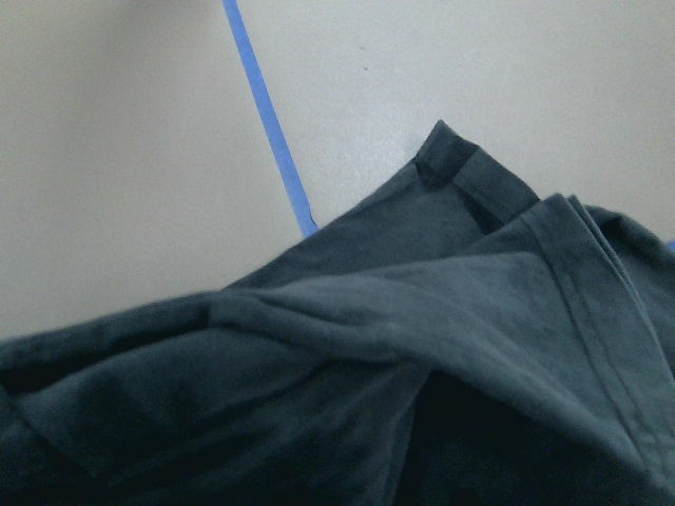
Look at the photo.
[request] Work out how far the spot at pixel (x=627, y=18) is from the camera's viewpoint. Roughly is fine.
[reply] 0.35 m.
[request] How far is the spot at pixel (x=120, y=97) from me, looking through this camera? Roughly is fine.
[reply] 0.33 m.
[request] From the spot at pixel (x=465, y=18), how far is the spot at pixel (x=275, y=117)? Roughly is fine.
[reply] 0.16 m.
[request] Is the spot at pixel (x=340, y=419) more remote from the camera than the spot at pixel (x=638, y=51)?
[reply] No.
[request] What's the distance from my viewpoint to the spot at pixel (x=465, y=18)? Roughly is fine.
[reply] 0.36 m.
